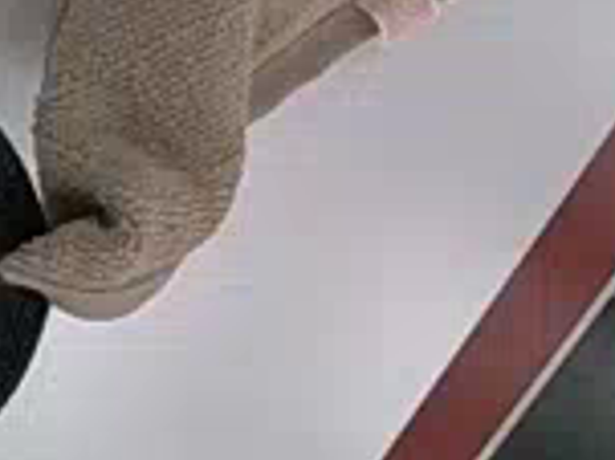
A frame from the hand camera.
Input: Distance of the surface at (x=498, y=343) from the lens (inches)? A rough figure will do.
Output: 103in
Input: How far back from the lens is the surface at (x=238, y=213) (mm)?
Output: 349mm
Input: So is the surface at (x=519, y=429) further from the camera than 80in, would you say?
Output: yes
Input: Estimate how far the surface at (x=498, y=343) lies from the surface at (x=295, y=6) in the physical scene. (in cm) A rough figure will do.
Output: 242cm
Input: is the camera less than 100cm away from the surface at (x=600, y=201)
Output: no
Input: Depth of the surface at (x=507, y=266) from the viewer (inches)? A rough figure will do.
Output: 20in
